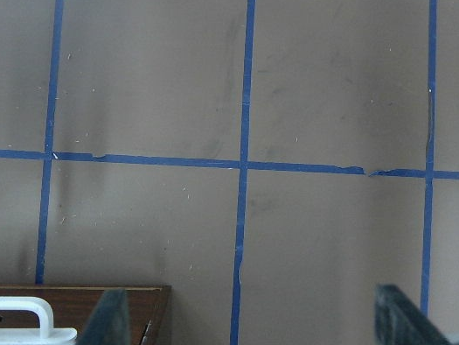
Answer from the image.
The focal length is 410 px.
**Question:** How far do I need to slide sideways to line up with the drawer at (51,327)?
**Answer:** I'd say 16.2 cm to the left.

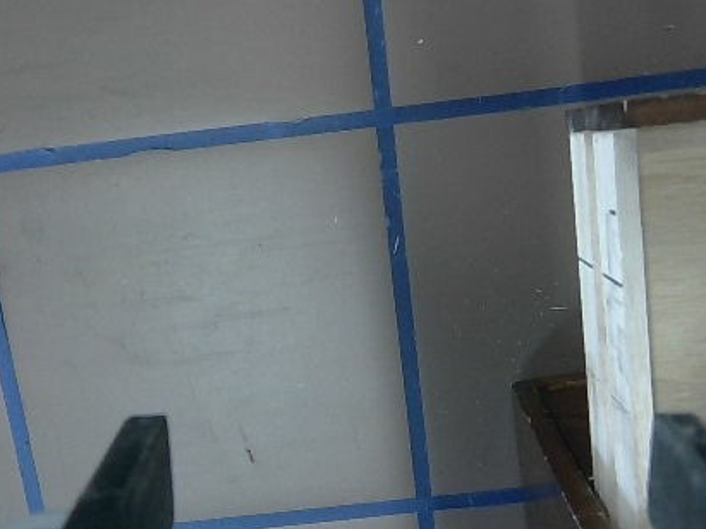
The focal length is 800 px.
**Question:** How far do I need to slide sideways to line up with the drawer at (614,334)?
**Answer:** I'd say 8.6 cm to the right.

